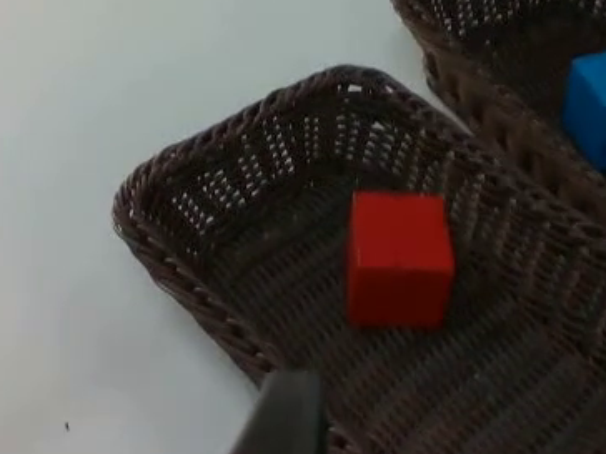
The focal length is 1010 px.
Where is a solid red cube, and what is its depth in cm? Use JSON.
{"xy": [400, 253], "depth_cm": 50.5}
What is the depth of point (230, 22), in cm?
74.3
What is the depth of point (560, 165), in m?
0.551
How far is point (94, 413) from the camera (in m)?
0.506
